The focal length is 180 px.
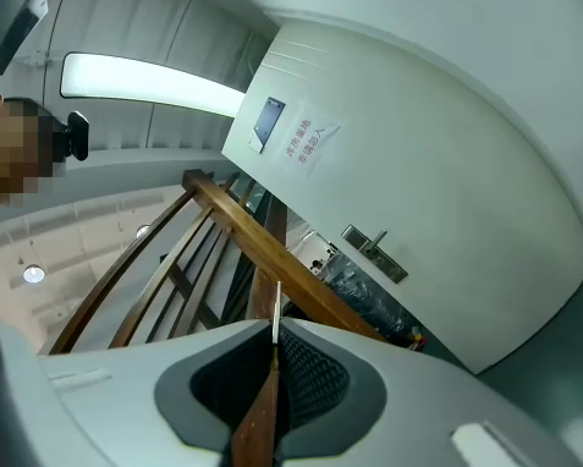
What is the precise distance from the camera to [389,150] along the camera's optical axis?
2.110 feet

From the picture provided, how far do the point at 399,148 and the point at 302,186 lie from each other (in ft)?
1.447

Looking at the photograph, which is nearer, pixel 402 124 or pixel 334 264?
pixel 402 124

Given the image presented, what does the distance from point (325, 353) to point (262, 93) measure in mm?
1072

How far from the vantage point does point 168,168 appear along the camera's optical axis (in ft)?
3.646

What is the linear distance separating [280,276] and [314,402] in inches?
39.60

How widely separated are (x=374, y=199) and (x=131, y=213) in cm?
324.4

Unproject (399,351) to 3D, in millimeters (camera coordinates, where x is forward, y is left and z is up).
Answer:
(68, -49, -52)

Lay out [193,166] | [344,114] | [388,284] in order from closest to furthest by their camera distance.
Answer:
1. [344,114]
2. [388,284]
3. [193,166]

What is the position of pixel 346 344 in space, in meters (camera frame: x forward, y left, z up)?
(0.077, -0.026, -0.051)

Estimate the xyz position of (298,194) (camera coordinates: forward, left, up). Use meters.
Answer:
(0.876, -0.036, 0.185)

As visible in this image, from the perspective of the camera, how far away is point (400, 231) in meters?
0.706

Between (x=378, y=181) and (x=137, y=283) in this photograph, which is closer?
(x=378, y=181)

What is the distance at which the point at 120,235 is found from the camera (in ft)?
6.621

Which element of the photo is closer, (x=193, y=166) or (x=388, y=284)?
(x=388, y=284)

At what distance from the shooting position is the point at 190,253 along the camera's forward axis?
2.298m

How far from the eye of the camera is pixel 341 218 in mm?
811

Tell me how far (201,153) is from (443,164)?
5.262ft

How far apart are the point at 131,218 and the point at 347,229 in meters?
3.063

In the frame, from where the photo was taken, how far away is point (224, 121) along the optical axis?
1.428m

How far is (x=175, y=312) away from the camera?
1764 mm

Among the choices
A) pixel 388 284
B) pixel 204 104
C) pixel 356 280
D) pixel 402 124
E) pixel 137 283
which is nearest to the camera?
pixel 402 124

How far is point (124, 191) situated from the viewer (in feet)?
3.054
